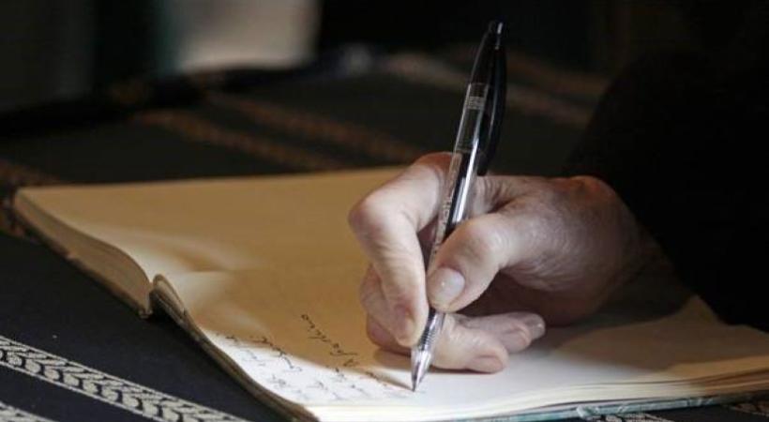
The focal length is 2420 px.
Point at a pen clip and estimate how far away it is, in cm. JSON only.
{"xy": [494, 108], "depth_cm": 88.5}
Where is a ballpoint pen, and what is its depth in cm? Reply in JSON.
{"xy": [467, 165], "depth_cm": 87.7}
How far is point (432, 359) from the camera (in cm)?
85.7
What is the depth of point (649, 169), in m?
0.95
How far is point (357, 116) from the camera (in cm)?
131.3
